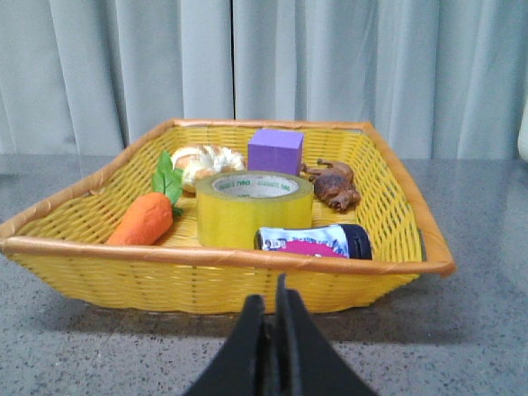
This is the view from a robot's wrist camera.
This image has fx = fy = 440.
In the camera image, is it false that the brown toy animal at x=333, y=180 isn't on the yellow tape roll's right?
yes
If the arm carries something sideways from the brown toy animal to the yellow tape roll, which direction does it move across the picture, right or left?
left
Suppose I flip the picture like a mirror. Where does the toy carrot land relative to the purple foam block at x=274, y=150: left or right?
right
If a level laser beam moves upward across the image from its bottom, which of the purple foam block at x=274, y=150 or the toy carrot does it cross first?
the toy carrot
